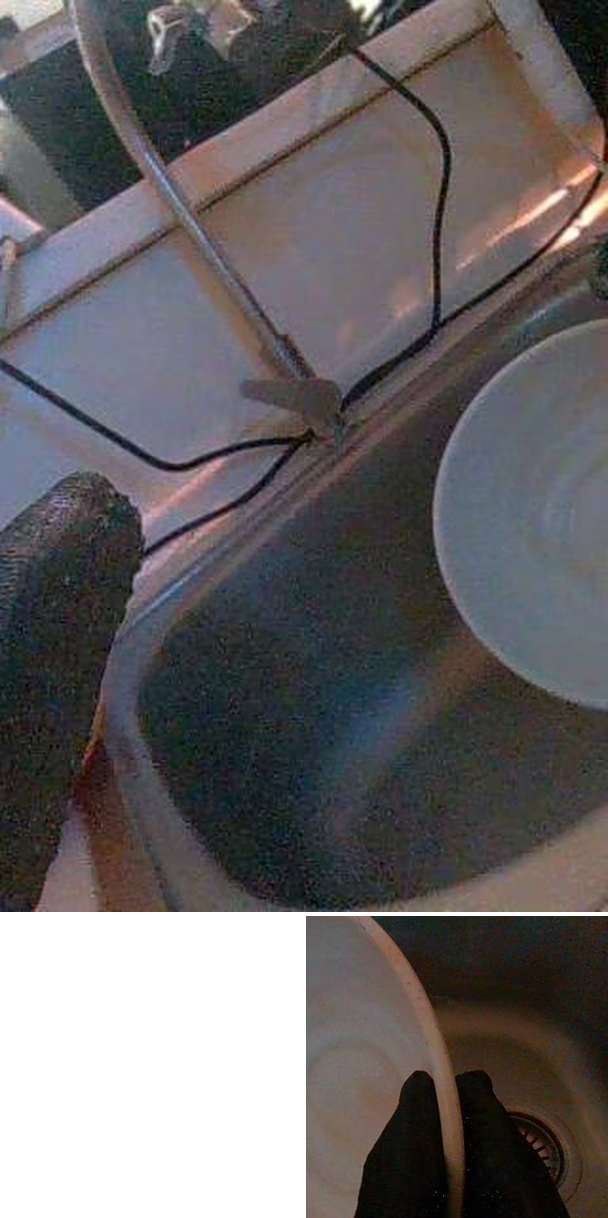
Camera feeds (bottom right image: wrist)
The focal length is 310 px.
Which has the larger distance to the camera, the spot at (x=509, y=989) or the spot at (x=452, y=1099)?
Answer: The spot at (x=509, y=989).
Give me the depth of the drain at (x=546, y=1147). Report lengths in centimetres.
Answer: 29.7cm.
If you measured from the camera, would the spot at (x=521, y=1115) or the spot at (x=411, y=1122) be closer?
Answer: The spot at (x=411, y=1122).
Tell me how far into the scene the spot at (x=446, y=1216) sits, measured from the camera. Report lengths in centimetres.
Answer: 6.4cm.
Which object, the spot at (x=377, y=1150) or the spot at (x=344, y=1119), has more distance to the camera?
Answer: The spot at (x=344, y=1119).
